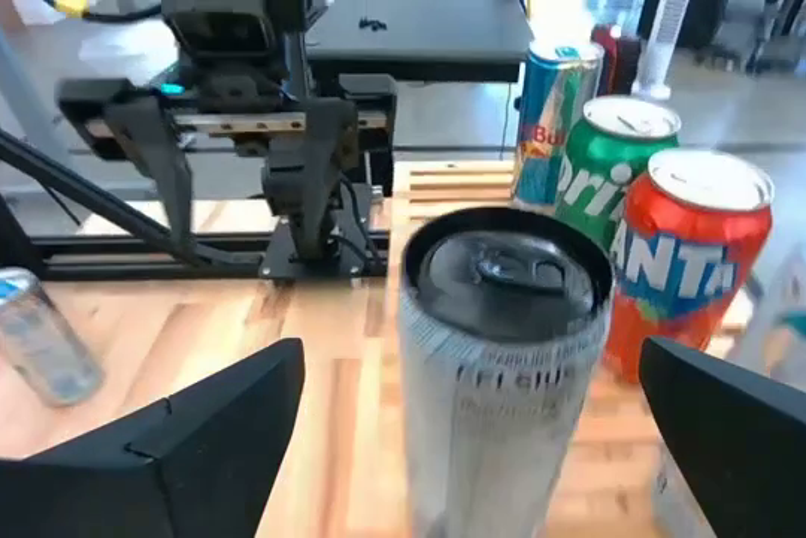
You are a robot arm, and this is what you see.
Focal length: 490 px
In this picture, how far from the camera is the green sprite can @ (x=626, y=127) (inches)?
About 10.5 in.

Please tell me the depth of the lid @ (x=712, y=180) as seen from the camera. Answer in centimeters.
Roughly 22.1 cm from the viewpoint.

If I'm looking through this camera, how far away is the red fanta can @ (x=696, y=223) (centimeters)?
It's about 20.9 cm away.

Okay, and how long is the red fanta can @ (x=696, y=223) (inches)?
5.1 in, roughly.

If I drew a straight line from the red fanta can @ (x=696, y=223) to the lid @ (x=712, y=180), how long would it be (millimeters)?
I'd say 28 mm.

